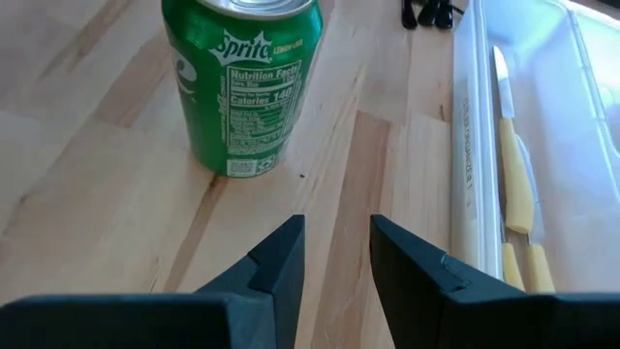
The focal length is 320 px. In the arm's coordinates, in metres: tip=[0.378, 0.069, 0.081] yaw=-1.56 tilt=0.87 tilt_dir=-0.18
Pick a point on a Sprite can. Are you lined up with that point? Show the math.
Sprite can: at (242, 82)
Going straight down, the gripper lands at: (293, 276)
Offset right in the image ≈ -0.038 m
Offset up in the image ≈ 0.055 m
Image right, in the arm's axes = (cos(yaw), sin(yaw)) = (cos(-1.56), sin(-1.56)) = (0.011, -1.000)
Image up, in the arm's axes = (-sin(yaw), cos(yaw)) = (1.000, 0.011)
Move = offset right * image right + offset up * image up = -0.038 * (0.011, -1.000) + 0.055 * (1.000, 0.011) = (0.055, 0.039) m
Goal = tip + move = (0.378, 0.069) + (0.055, 0.039) = (0.433, 0.108) m
Distance to move = sqrt(0.055^2 + 0.039^2) = 0.067 m
Lined up (within 0.02 m)? 0.067 >= 0.02, so no
